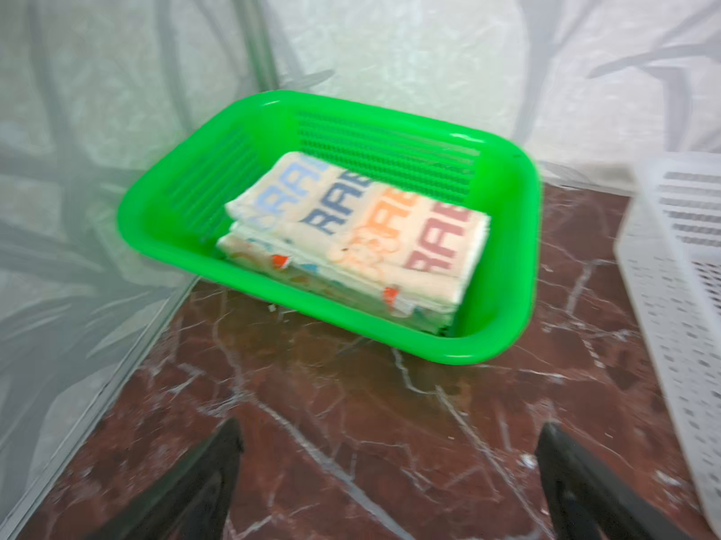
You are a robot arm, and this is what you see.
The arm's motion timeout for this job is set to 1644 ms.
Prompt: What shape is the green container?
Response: Rectangular with rounded corners

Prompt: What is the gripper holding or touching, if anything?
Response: Nothing, it looks empty

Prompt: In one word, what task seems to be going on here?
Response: Sorting

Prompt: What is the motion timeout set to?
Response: 1644 ms

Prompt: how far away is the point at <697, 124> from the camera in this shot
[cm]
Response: approximately 35.6 centimetres

